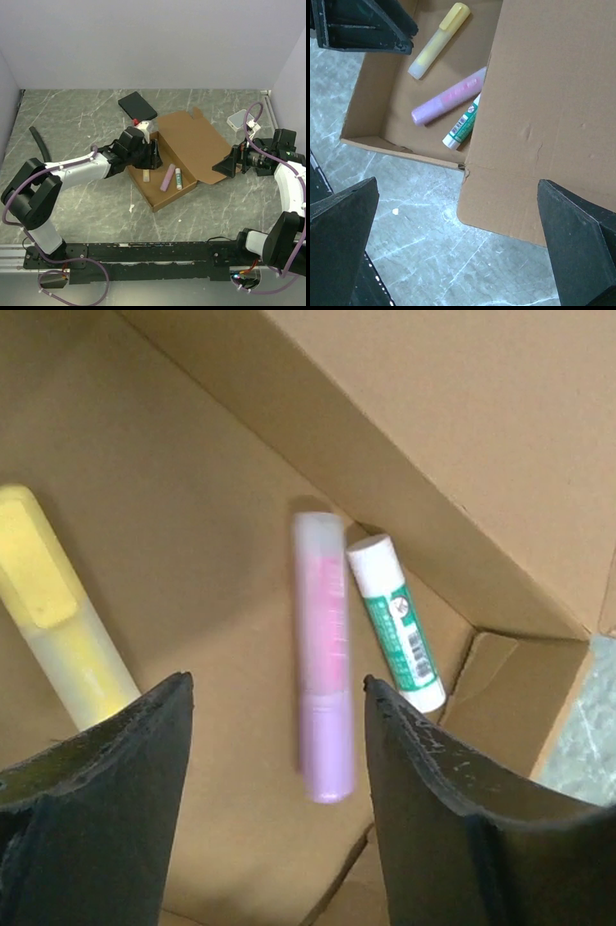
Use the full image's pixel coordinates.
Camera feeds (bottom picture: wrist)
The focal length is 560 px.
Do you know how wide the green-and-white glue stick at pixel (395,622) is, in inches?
0.7 in
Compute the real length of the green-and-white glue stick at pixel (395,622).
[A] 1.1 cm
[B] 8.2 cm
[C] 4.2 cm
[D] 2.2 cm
B
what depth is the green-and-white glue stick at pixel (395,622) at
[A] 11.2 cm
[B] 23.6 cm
B
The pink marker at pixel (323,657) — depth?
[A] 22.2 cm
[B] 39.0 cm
A
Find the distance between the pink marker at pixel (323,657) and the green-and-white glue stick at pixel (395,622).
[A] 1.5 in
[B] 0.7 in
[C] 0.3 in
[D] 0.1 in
A
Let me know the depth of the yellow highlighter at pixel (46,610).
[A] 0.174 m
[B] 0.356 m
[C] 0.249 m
A
